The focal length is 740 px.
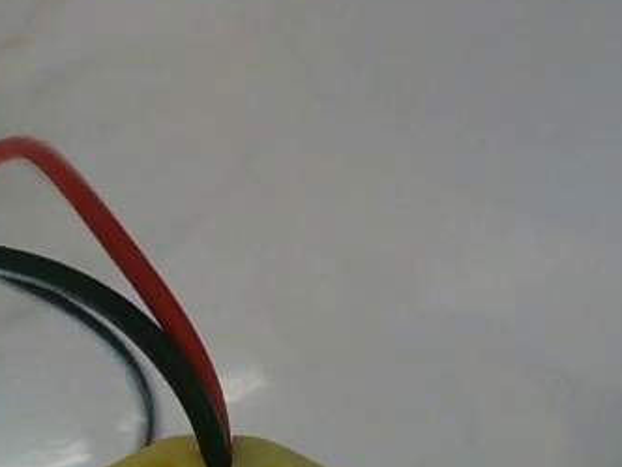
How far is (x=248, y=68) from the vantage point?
196 mm

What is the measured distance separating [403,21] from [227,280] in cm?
8.8

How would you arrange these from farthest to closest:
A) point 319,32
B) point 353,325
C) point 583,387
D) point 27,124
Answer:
point 583,387
point 353,325
point 319,32
point 27,124

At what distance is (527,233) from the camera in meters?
0.244

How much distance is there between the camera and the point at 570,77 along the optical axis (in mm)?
238

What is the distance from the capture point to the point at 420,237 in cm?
22.9

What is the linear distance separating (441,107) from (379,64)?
24 millimetres

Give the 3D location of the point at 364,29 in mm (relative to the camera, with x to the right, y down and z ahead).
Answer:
(14, -57, 207)

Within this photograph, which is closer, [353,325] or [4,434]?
[4,434]

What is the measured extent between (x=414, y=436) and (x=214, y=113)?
0.404 feet

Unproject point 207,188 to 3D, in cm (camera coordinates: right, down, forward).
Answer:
(-2.8, -1.2, 19.9)

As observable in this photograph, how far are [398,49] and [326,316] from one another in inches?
3.13

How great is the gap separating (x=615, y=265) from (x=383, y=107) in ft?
0.340

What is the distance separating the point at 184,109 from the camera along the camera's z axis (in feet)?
0.629

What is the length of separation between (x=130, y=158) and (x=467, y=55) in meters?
0.103

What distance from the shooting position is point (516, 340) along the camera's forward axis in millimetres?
251

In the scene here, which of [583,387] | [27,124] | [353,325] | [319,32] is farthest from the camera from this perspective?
[583,387]

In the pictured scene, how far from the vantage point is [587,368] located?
0.266 m

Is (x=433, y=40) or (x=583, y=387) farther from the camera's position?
(x=583, y=387)

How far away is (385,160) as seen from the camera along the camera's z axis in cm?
21.8

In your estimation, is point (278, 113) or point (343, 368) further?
point (343, 368)

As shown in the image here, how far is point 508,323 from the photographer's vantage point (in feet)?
0.816

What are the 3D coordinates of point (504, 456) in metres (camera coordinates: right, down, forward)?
(0.064, 0.075, 0.260)
